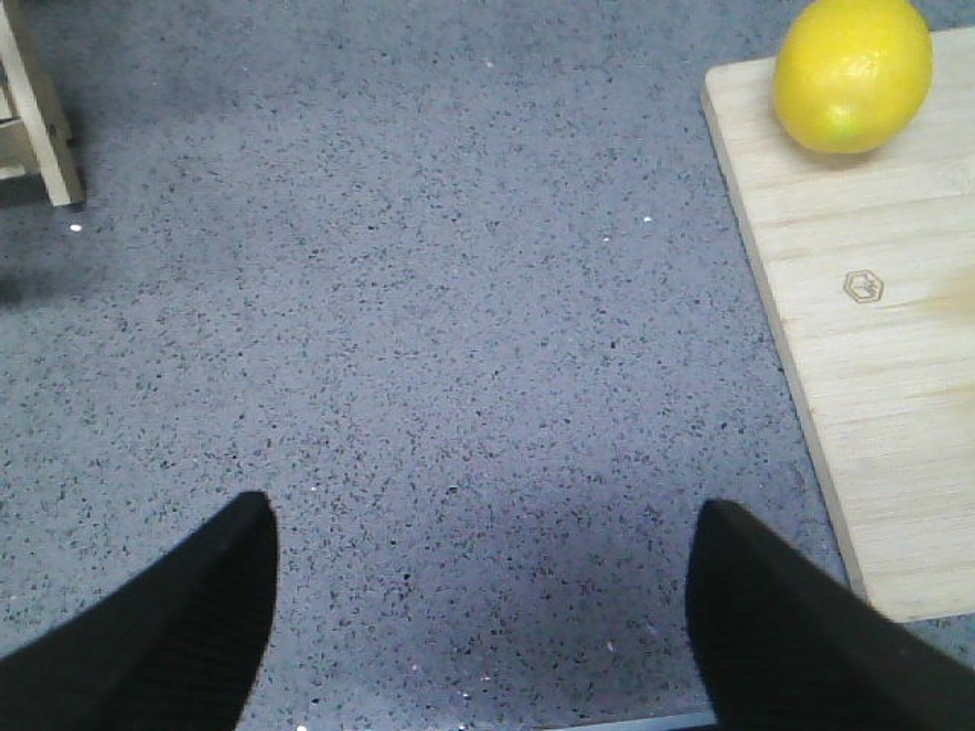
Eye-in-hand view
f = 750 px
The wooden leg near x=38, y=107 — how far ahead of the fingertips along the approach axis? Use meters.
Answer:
Approximately 0.312 meters.
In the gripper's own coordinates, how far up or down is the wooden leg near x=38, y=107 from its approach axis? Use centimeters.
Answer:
You'd move 4.5 centimeters up.
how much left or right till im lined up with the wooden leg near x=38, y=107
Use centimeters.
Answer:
About 22.7 centimeters left.
